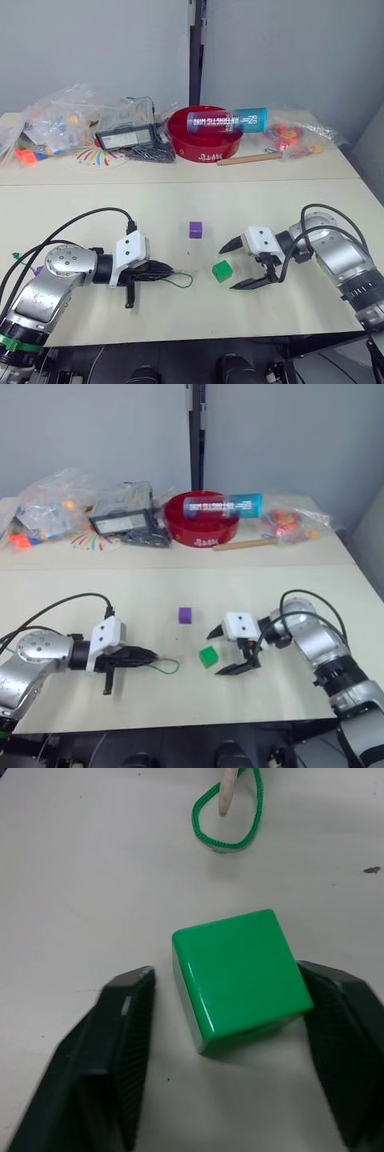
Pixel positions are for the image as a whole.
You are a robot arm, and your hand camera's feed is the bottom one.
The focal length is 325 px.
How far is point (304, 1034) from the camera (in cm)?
9.4
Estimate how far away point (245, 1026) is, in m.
0.077
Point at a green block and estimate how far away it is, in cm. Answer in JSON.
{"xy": [240, 974], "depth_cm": 8.1}
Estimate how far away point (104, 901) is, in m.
0.116
